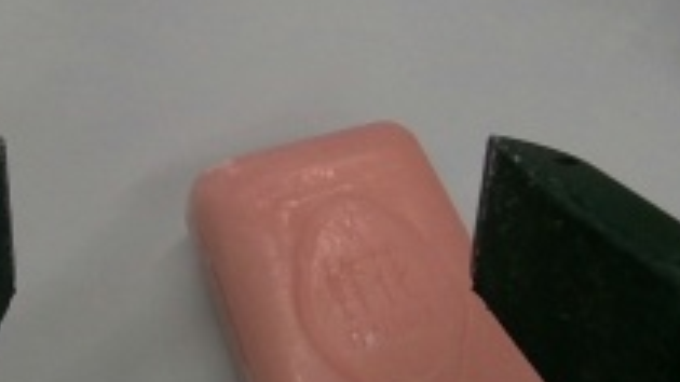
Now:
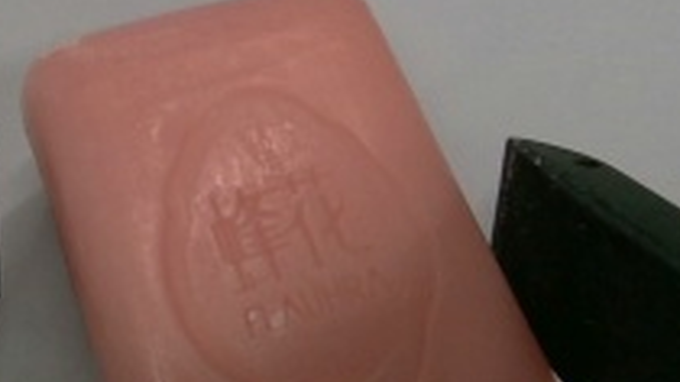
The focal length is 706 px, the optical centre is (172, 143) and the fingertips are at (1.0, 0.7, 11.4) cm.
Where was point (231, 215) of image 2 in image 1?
[336, 273]
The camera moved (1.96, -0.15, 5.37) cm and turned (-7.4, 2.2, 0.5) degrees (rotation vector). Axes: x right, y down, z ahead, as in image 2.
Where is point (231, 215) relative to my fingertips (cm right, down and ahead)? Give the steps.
Match in image 1: (336, 273)
Lens distortion: small
Without the rotation = (336, 273) rotated by (7.4, -2.2, -0.5) degrees = (306, 178)
Shift in x = 306 - 231 = 75 px
Pixels from centre = 306 - 172 = 134 px
Depth = (focal length * move right - pixels from centre * move ahead) / shift = (706 * 1.96 - 134 * 5.37) / 75 = (1383.76 - 719.58) / 75 = 664.18 / 75 = 8.9 cm
Right of the camera = (x - centre x) * depth / focal length = (231 - 172) * 8.9 / 706 = 0.7 cm
Down from the camera = (y - centre y) * depth / focal length = (215 - 143) * 8.9 / 706 = 0.9 cm
From the fingertips = (right, down, depth) - fingertips = (0.7, 0.9, 8.9) - (1.0, 0.7, 11.4) = (-0.3, 0.2, -2.5) cm
Between the fingers? yes
